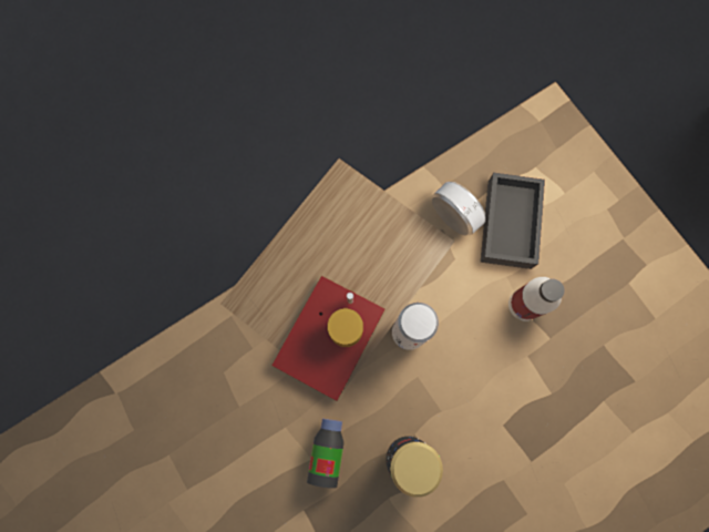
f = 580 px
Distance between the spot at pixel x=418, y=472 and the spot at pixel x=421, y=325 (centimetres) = 18.4 cm
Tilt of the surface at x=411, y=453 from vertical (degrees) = 89 deg
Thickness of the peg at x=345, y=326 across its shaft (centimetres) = 5.0 cm
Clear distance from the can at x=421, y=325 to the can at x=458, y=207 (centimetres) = 14.2 cm
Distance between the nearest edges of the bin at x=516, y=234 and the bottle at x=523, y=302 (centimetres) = 3.2 cm
